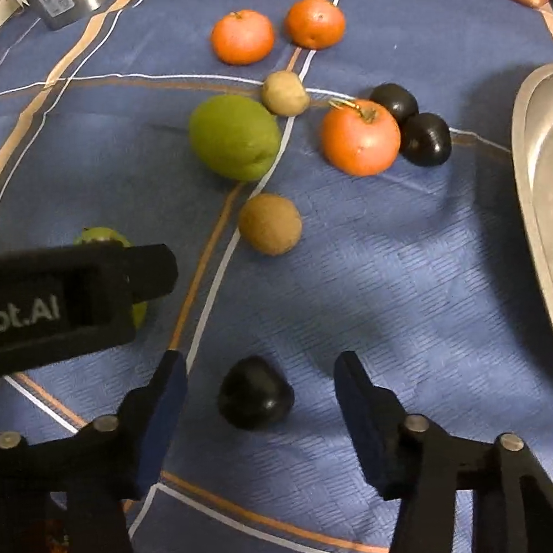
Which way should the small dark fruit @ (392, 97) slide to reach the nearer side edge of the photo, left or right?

right

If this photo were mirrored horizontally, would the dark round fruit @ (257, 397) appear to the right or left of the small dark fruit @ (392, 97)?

right

